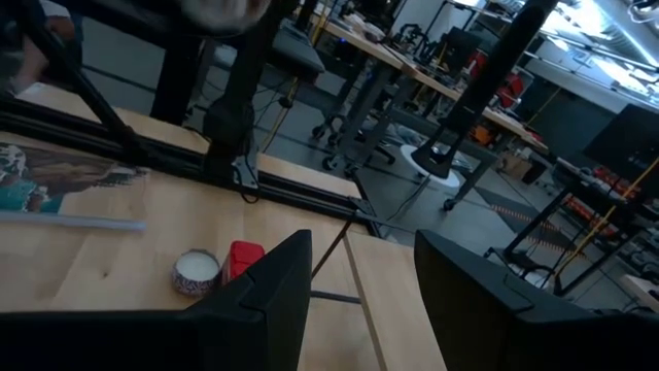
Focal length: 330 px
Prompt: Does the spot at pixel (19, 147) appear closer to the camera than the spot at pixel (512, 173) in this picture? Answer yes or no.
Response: Yes

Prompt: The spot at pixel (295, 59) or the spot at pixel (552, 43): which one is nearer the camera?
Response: The spot at pixel (295, 59)

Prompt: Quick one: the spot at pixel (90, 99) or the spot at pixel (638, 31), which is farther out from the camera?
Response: The spot at pixel (638, 31)

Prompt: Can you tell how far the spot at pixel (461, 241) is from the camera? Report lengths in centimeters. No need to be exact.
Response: 284 cm

